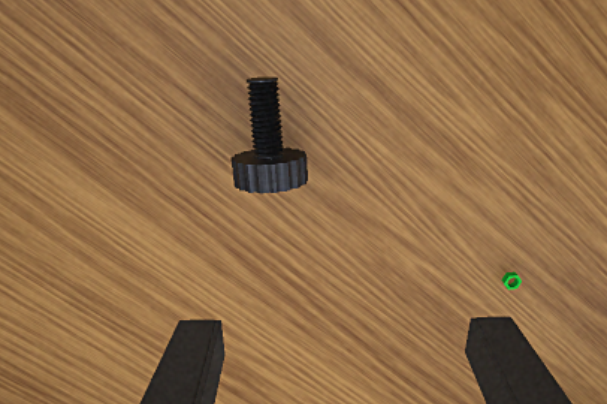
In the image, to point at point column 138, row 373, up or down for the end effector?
down
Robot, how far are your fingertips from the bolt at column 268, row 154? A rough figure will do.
6 in
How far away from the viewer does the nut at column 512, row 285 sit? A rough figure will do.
13 in
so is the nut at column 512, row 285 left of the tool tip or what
no
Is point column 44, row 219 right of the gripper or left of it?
left
